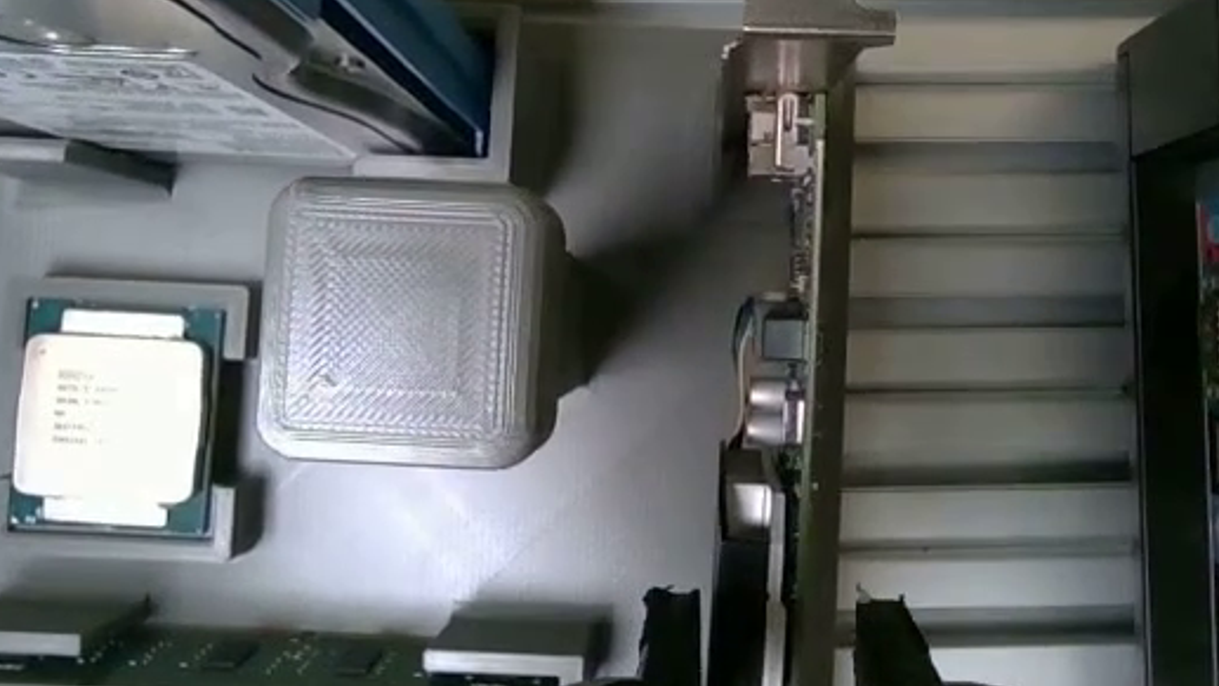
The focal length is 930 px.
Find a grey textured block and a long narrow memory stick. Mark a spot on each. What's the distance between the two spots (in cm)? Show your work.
Grey textured block: at (411, 324), depth ≈ 9.1 cm
Long narrow memory stick: at (213, 661), depth ≈ 20.9 cm
Gap across the image ≈ 11.7 cm
Depth gap = 20.9 - 9.1 = 11.8 cm
Total distance = √(gap across the image² + depth gap²) = √(11.7² + 11.8²) = 16.6 cm
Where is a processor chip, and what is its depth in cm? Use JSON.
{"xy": [111, 416], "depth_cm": 21.4}
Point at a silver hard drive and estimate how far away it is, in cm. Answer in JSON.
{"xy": [116, 24], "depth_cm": 11.9}
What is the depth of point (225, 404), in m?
0.226
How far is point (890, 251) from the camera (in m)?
0.239
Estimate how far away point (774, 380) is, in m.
0.160
